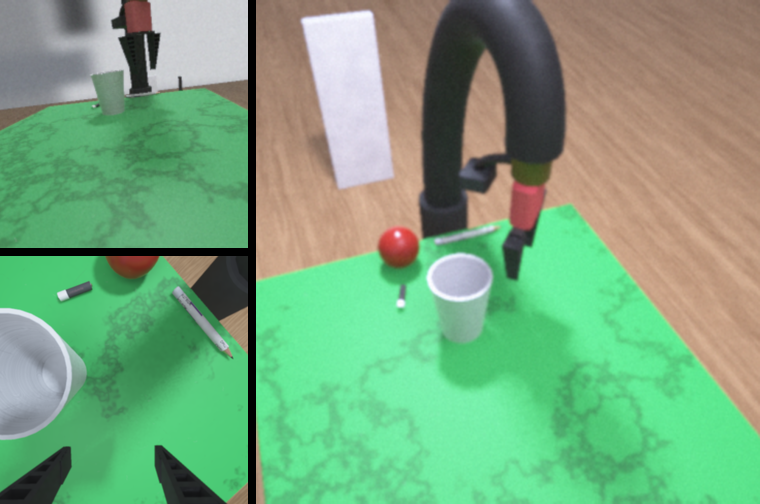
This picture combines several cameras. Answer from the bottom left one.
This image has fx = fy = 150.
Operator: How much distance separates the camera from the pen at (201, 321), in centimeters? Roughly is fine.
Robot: About 19 centimeters.
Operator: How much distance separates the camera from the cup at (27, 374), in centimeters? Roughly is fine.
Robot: About 17 centimeters.
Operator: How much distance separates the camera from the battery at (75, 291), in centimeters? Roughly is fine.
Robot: About 19 centimeters.
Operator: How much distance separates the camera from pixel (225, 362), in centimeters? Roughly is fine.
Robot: About 21 centimeters.
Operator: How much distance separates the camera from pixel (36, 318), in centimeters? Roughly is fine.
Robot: About 10 centimeters.
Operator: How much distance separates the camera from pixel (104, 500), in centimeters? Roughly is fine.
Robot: About 21 centimeters.
